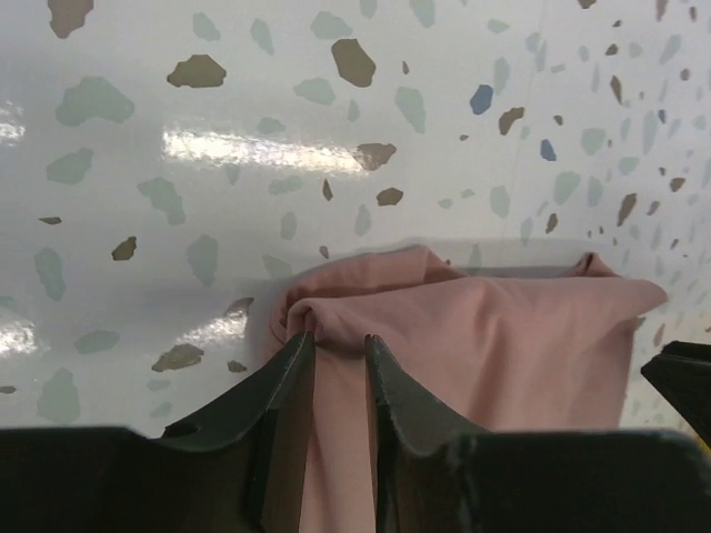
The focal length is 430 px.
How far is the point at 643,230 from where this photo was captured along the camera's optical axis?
0.304 m

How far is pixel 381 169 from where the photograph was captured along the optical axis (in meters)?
0.194

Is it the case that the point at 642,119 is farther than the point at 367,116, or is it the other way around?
the point at 642,119

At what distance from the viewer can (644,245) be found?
12.20 inches

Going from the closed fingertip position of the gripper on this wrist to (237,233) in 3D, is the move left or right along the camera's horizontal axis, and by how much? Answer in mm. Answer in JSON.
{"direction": "left", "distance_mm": 41}

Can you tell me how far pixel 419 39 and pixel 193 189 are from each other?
0.115 metres

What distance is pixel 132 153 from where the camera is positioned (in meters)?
0.147

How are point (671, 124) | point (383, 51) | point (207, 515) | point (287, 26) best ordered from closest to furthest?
1. point (207, 515)
2. point (287, 26)
3. point (383, 51)
4. point (671, 124)

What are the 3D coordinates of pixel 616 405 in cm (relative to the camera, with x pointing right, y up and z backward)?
(15.7, -8.4, -26.6)

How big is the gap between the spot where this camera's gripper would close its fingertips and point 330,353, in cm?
2.5

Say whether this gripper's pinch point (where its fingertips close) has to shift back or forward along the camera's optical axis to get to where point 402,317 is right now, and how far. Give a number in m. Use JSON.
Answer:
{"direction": "forward", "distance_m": 0.026}

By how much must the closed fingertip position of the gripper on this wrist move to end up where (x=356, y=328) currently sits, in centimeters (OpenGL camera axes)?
(0.6, 0.2, -1.9)

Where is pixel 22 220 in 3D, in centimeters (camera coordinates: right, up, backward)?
(-10.9, 1.6, -13.7)

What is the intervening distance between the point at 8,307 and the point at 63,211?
3.6 centimetres

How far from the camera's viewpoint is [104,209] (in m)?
0.147

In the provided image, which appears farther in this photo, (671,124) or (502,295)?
(671,124)

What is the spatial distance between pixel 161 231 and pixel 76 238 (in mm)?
27

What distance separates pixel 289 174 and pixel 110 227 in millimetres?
67

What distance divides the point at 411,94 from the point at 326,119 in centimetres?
4.3

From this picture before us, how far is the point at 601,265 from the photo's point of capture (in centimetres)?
27.6

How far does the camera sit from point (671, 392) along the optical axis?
8.26 inches

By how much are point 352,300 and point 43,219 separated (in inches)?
4.34

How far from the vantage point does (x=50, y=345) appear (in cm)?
14.9

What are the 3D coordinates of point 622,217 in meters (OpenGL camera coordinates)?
(0.175, 0.036, -0.289)

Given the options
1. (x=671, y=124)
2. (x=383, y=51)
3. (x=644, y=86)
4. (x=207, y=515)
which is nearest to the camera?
(x=207, y=515)

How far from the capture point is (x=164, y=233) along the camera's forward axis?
15.8 centimetres
